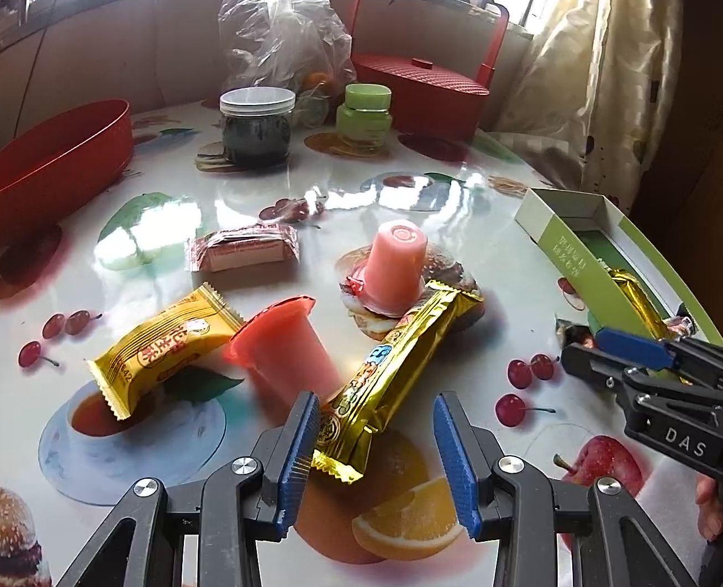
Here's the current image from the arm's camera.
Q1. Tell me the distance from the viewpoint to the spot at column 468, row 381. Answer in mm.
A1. Approx. 170mm.

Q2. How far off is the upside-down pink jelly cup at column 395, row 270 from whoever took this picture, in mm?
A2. Approx. 178mm.

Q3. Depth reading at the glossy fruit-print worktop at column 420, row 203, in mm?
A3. Approx. 279mm.

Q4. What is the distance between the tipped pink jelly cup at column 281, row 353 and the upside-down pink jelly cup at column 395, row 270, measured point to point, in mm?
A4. Approx. 77mm.

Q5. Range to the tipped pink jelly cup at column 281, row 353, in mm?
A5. Approx. 132mm.

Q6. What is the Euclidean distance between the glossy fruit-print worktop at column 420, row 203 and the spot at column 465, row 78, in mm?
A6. Approx. 316mm.

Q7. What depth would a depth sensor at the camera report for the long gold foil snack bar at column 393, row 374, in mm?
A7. Approx. 135mm.

